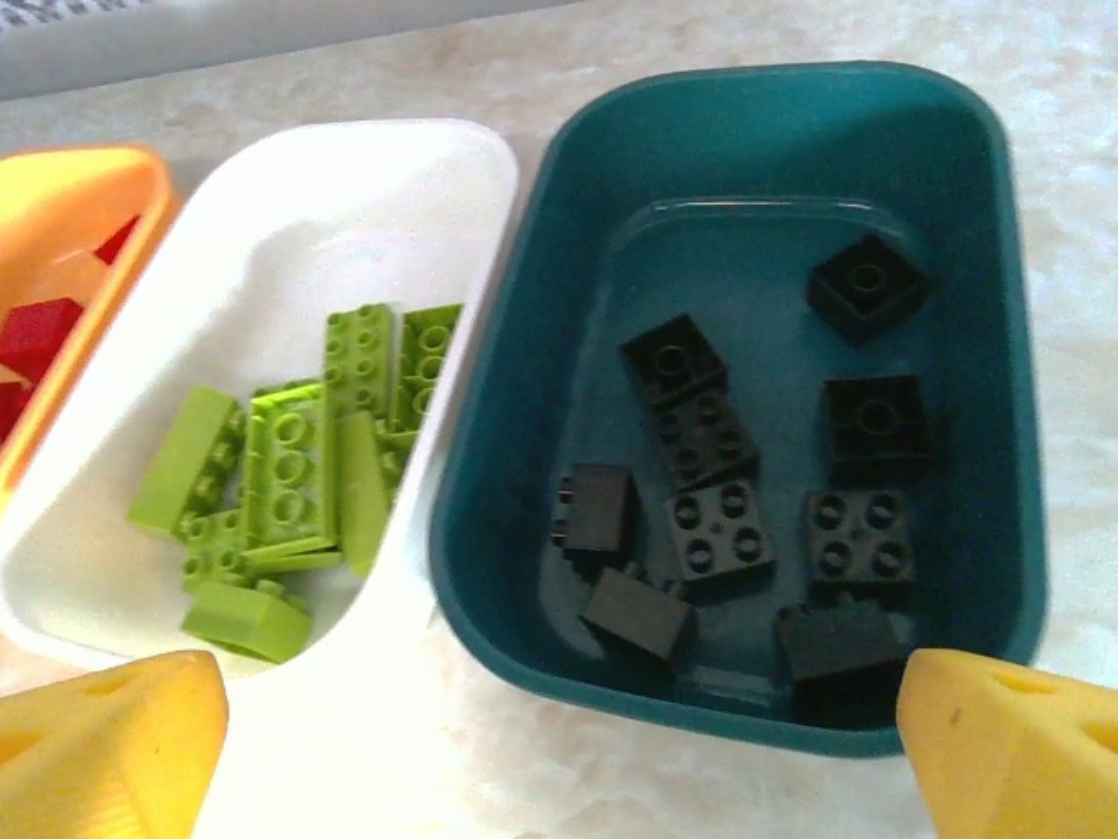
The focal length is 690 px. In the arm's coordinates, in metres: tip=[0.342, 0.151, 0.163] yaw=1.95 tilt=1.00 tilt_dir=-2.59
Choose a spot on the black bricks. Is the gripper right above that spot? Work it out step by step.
Black bricks: pixel (717, 526)
Spot straight below the gripper: (677, 767)
Offset right in the image ≈ 0.022 m
Offset up in the image ≈ 0.072 m
Image right, in the arm's axes = (cos(yaw), sin(yaw)) = (cos(1.95), sin(1.95)) = (-0.370, 0.929)
Image up, in the arm's axes = (-sin(yaw), cos(yaw)) = (-0.929, -0.370)
Move = offset right × image right + offset up × image up = 0.022 × (-0.370, 0.929) + 0.072 × (-0.929, -0.370) = (-0.075, -0.006) m
New position = tip + move = (0.342, 0.151) + (-0.075, -0.006) = (0.267, 0.145) m
Length of the move = √((-0.075)² + (-0.006)²) = 0.075 m
Lined up (within 0.02 m)? 0.075 ≥ 0.02, so no
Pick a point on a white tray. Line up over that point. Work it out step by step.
White tray: pixel (474, 175)
Spot straight below the gripper: (677, 767)
Offset right in the image ≈ -0.065 m
Offset up in the image ≈ 0.239 m
Image right, in the arm's axes = (cos(yaw), sin(yaw)) = (cos(1.95), sin(1.95)) = (-0.370, 0.929)
Image up, in the arm's axes = (-sin(yaw), cos(yaw)) = (-0.929, -0.370)
Move = offset right × image right + offset up × image up = -0.065 × (-0.370, 0.929) + 0.239 × (-0.929, -0.370) = (-0.198, -0.149) m
New position = tip + move = (0.342, 0.151) + (-0.198, -0.149) = (0.144, 0.002) m
Length of the move = √((-0.198)² + (-0.149)²) = 0.248 m
Lined up before the move (within 0.02 m)? 0.248 ≥ 0.02, so no
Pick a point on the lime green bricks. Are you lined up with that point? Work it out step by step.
Lime green bricks: pixel (297, 464)
Spot straight below the gripper: (677, 767)
Offset right in the image ≈ -0.129 m
Offset up in the image ≈ 0.102 m
Image right, in the arm's axes = (cos(yaw), sin(yaw)) = (cos(1.95), sin(1.95)) = (-0.370, 0.929)
Image up, in the arm's axes = (-sin(yaw), cos(yaw)) = (-0.929, -0.370)
Move = offset right × image right + offset up × image up = -0.129 × (-0.370, 0.929) + 0.102 × (-0.929, -0.370) = (-0.047, -0.158) m
New position = tip + move = (0.342, 0.151) + (-0.047, -0.158) = (0.295, -0.007) m
Length of the move = √((-0.047)² + (-0.158)²) = 0.165 m
Lined up (within 0.02 m)? 0.165 ≥ 0.02, so no
